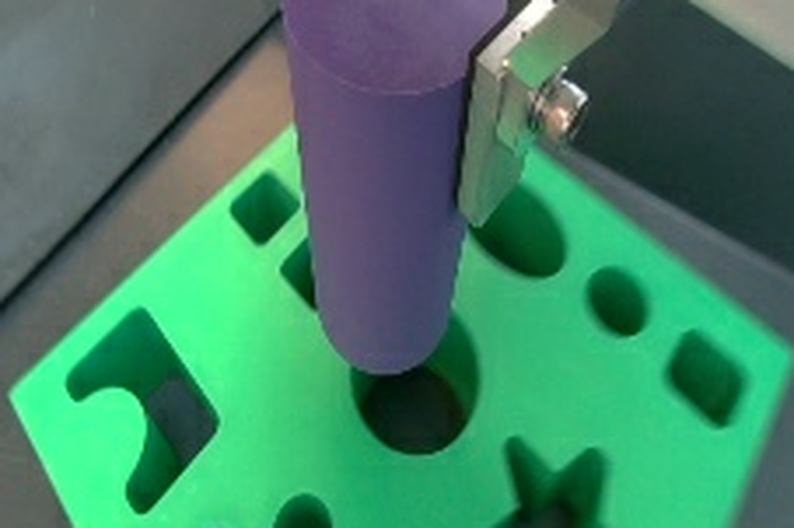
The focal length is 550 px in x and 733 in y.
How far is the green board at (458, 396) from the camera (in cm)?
22.1
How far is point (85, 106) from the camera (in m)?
0.326
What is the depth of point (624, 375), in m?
0.220
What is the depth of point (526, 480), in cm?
22.1
